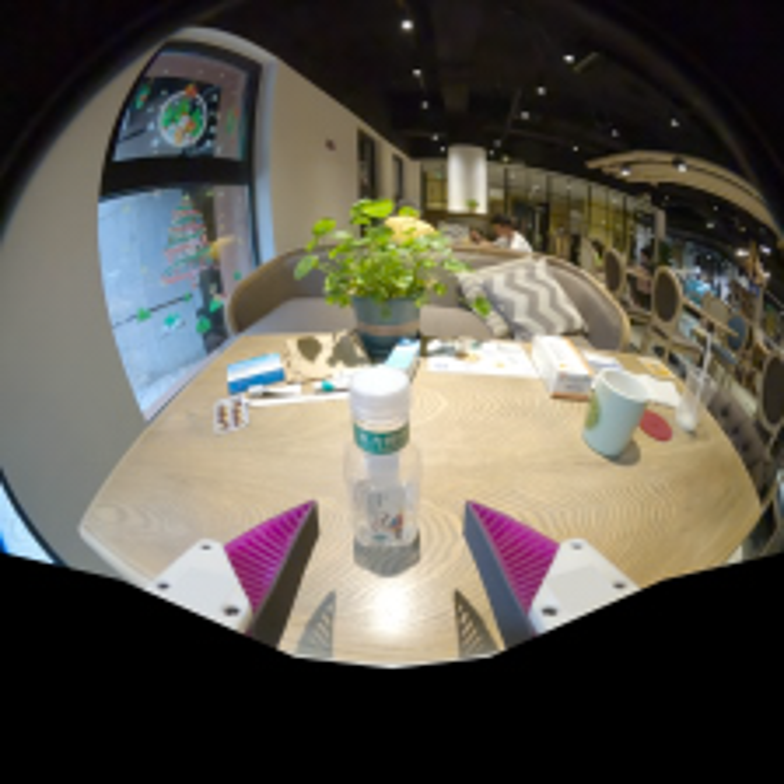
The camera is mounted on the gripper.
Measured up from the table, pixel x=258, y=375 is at 26 mm.
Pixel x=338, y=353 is 22 mm above the table.
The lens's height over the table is 258 mm.
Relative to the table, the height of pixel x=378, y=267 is 171 mm.
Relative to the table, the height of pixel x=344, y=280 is 148 mm.
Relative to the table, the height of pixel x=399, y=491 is 80 mm.
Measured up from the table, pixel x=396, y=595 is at 0 mm.
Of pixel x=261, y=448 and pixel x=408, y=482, pixel x=408, y=482 is higher.
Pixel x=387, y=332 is 51 mm above the table.
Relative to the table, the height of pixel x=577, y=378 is 41 mm.
